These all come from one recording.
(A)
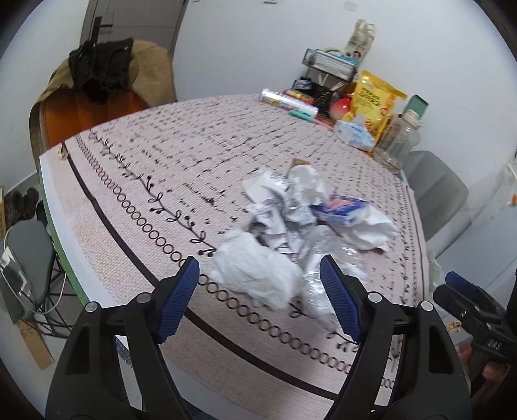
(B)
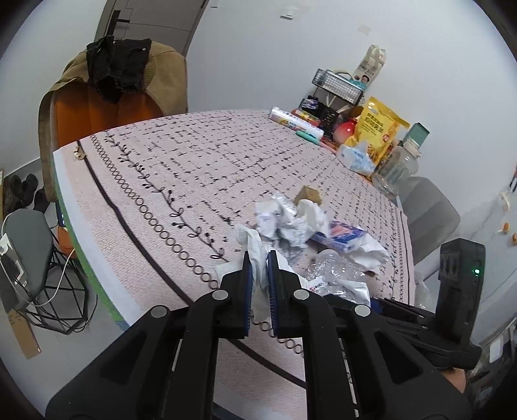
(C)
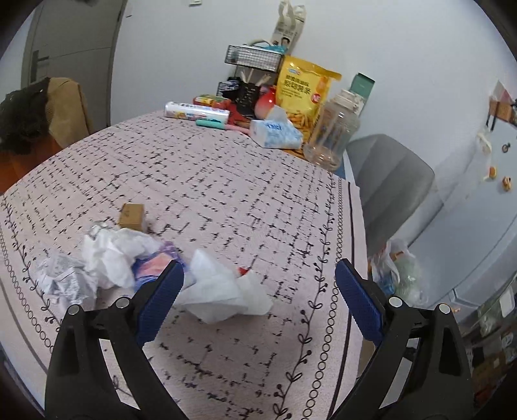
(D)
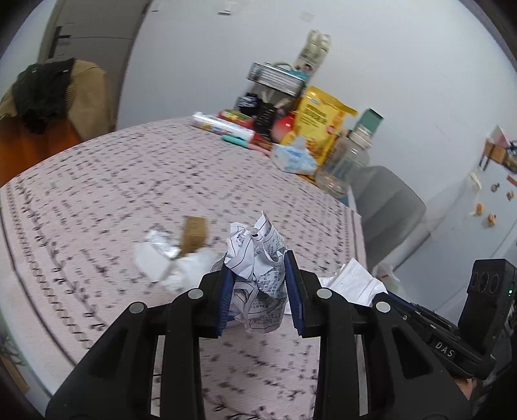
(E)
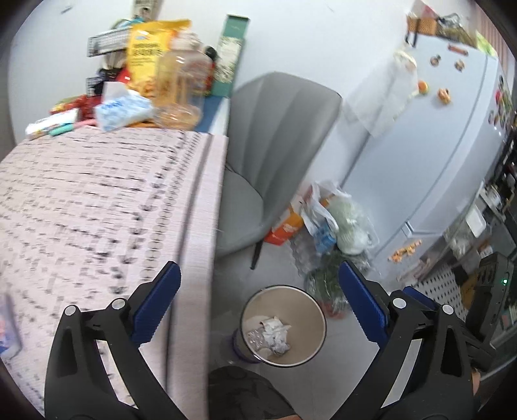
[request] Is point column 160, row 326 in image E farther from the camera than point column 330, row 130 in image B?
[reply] No.
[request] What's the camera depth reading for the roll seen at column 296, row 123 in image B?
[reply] 25.0 in.
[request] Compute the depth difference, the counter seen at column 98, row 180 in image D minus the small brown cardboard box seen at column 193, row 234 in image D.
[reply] 1.4 in.
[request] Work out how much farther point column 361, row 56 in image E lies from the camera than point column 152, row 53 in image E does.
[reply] 9.5 in.
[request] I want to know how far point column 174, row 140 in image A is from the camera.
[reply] 11.5 in.
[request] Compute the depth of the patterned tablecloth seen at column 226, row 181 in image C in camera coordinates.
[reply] 13.9 in.
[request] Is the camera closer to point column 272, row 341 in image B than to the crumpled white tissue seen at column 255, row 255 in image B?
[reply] No.
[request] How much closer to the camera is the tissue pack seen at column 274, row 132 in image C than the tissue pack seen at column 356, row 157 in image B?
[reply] 3.3 in.
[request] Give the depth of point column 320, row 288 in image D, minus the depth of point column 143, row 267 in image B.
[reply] -3.1 in.
